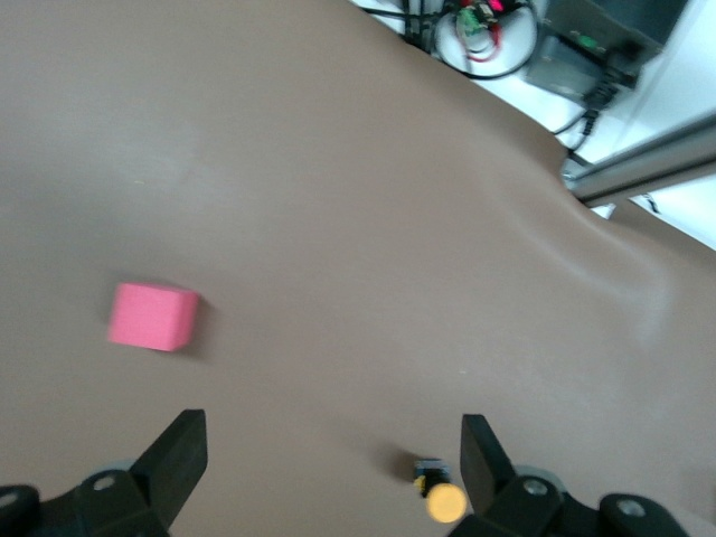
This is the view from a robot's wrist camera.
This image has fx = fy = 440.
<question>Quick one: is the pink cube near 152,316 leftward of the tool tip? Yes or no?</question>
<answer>yes</answer>
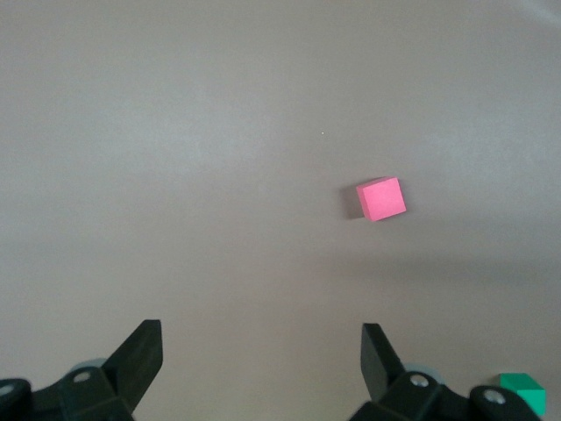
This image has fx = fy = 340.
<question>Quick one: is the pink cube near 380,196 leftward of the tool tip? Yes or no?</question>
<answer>no</answer>
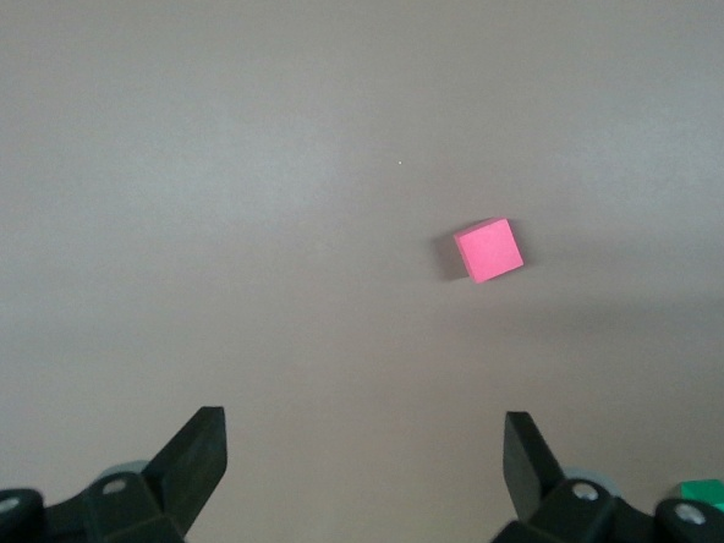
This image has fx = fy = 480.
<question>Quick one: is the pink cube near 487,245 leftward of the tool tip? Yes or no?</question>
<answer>no</answer>
